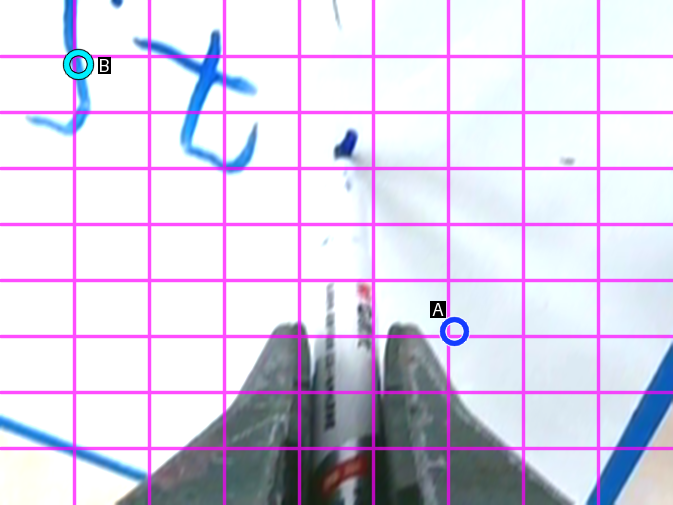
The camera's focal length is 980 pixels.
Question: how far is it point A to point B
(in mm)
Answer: 102 millimetres

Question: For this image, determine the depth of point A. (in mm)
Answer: 221 millimetres

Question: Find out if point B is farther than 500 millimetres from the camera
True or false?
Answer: false

